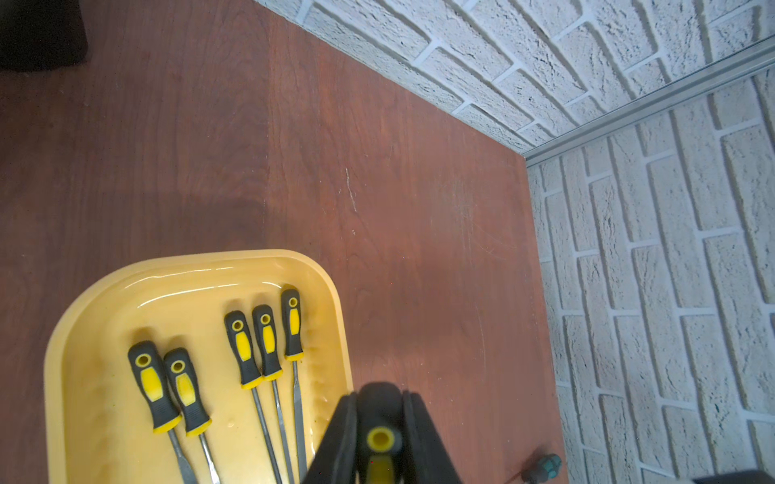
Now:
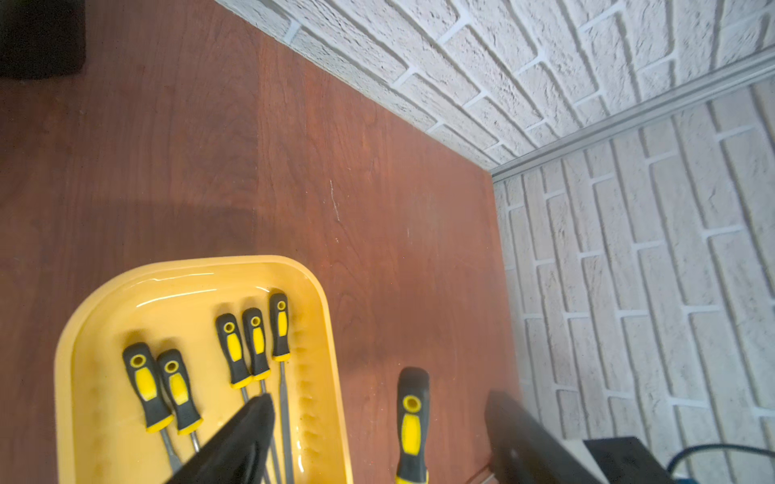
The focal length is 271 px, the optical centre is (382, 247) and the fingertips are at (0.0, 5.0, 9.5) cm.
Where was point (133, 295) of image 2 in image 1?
[137, 292]
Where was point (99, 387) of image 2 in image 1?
[105, 386]
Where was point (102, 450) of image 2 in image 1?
[110, 451]
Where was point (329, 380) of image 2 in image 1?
[342, 384]
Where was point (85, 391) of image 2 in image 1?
[89, 391]
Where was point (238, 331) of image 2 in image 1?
[247, 329]
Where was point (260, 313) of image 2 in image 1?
[271, 310]
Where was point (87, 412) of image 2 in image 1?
[91, 413]
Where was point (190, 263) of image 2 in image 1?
[196, 259]
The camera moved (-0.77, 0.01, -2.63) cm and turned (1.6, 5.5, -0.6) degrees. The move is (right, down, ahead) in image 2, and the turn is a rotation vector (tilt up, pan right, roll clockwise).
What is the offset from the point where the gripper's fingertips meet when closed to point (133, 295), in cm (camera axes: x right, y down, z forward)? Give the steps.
In image 1: (137, 292)
Lens distortion: small
Without the rotation = (137, 292) rotated by (-1.6, -5.5, 0.6) degrees = (83, 302)
Parallax in x = 83 - 133 = -50 px
Pixels from centre = 83 - 382 = -299 px
Depth = (focal length * move right - pixels from centre * move ahead) / parallax = (271 * (-0.77) - (-299) * (-2.63)) / (-50) = (-208.67 - 786.37) / (-50) = -995.04 / (-50) = 19.9 cm
Right of the camera ~ -18.4 cm
Down from the camera ~ 3.3 cm
From the fingertips = (right, down, depth) - fingertips = (-18.4, 3.3, 19.9) - (0.0, 5.0, 9.5) = (-18.4, -1.7, 10.4) cm
Between the fingers? no
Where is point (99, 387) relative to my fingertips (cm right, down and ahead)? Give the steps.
In image 1: (105, 386)
Lens distortion: small
Without the rotation = (105, 386) rotated by (-1.6, -5.5, 0.6) degrees = (39, 409)
Parallax in x = 39 - 99 = -60 px
Pixels from centre = 39 - 382 = -343 px
Depth = (focal length * move right - pixels from centre * move ahead) / parallax = (271 * (-0.77) - (-343) * (-2.63)) / (-60) = (-208.67 - 902.09) / (-60) = -1110.76 / (-60) = 18.5 cm
Right of the camera ~ -19.4 cm
Down from the camera ~ 9.0 cm
From the fingertips = (right, down, depth) - fingertips = (-19.4, 9.0, 18.5) - (0.0, 5.0, 9.5) = (-19.4, 4.0, 9.0) cm
Between the fingers? no
